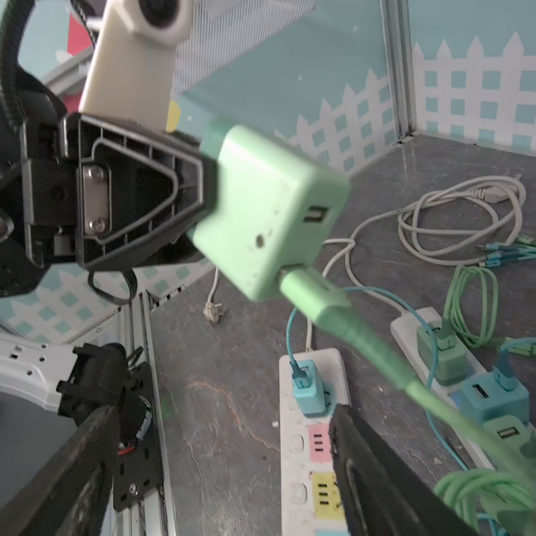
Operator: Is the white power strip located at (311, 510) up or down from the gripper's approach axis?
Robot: Go down.
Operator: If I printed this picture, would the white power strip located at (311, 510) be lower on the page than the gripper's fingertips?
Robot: Yes.
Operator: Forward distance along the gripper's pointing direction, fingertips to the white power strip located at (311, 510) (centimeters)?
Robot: Something like 8.7 centimeters.
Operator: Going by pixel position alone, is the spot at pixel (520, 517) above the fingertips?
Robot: No.
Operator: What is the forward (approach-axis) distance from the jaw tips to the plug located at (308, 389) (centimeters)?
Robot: The plug located at (308, 389): 15.5 centimeters.
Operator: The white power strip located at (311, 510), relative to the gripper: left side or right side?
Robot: Confirmed: right.
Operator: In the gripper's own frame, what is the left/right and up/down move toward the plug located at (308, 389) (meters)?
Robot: Move the gripper 0.089 meters to the right and 0.166 meters down.
